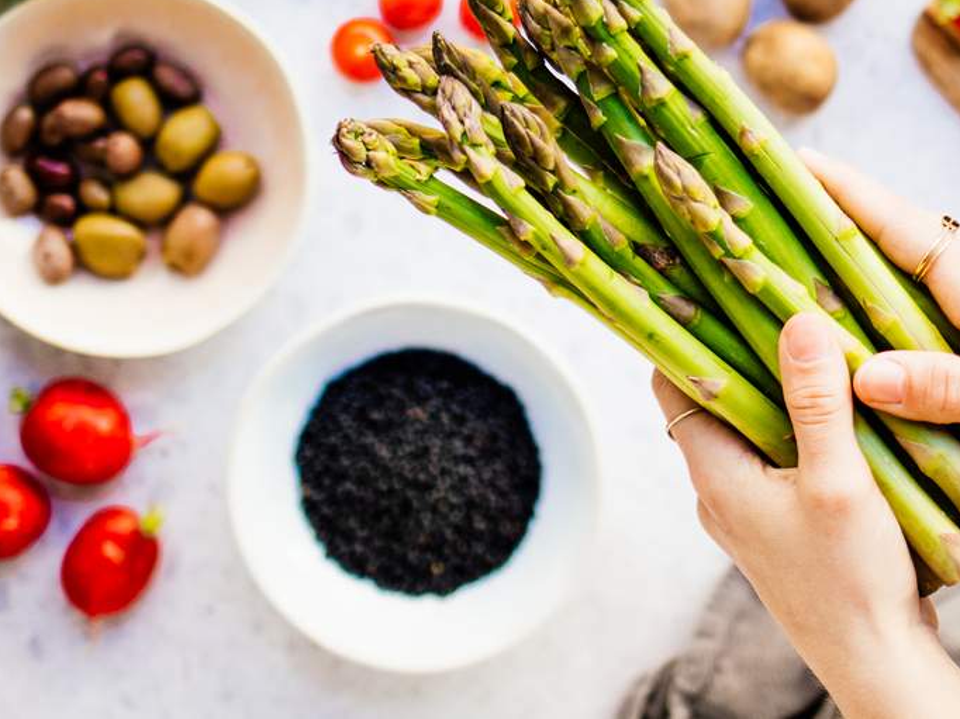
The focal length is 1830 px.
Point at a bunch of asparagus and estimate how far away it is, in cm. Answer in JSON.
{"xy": [684, 231], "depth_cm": 50.3}
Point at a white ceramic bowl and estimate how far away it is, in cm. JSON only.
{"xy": [151, 287], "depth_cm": 64.3}
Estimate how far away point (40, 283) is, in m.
0.634
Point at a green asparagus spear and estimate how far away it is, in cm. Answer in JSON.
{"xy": [912, 436], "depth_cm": 50.5}
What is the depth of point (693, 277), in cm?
51.3
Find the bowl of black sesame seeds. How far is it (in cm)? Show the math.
Position in the image: (415, 486)
Endpoints: (278, 358), (549, 614)
Size in pixels = sqrt((549 - 278)^2 + (614 - 358)^2) = 373 px
Real size ≈ 12.9 cm
Depth = focal length * real size / size in pixels = 1830 * 12.9 / 373 = 63.3 cm
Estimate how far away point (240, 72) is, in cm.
64.2
